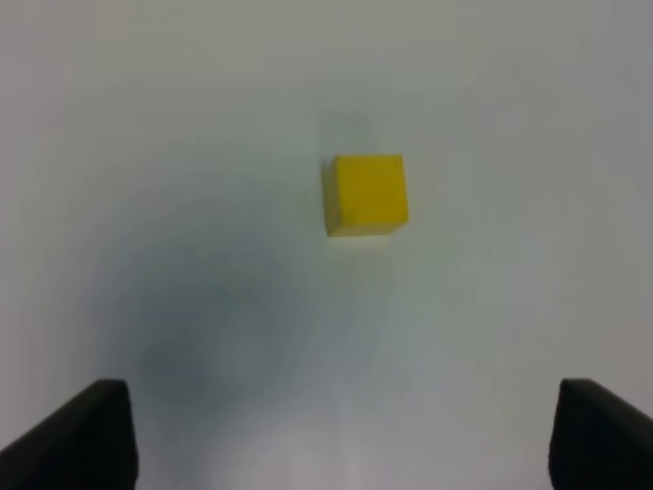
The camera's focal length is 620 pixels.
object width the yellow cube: 4.9 centimetres.
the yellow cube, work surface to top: 4.0 centimetres.
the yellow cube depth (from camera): 34.5 centimetres.
